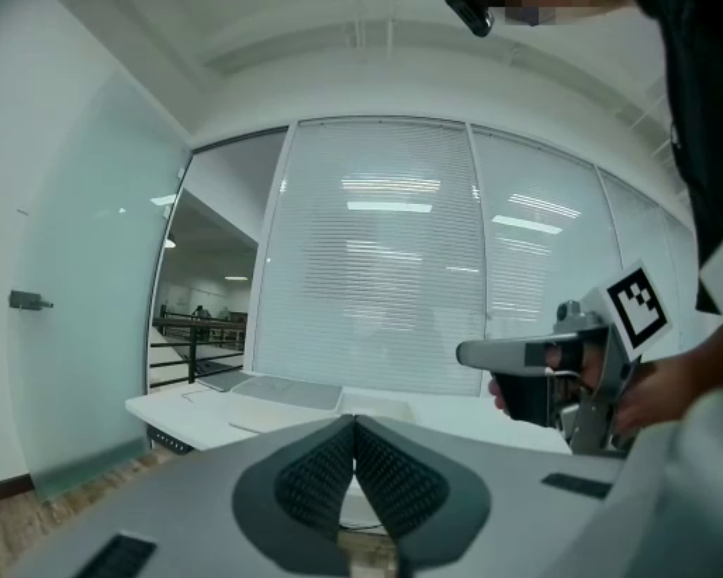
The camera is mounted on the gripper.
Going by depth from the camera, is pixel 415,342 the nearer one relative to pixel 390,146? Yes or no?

yes

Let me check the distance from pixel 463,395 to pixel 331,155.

1.375 m

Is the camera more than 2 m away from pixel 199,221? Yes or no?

yes

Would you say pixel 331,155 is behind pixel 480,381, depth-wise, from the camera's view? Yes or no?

yes

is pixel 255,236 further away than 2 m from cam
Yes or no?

yes

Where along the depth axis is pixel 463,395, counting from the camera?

0.804 m

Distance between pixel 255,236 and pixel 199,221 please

1.455 m

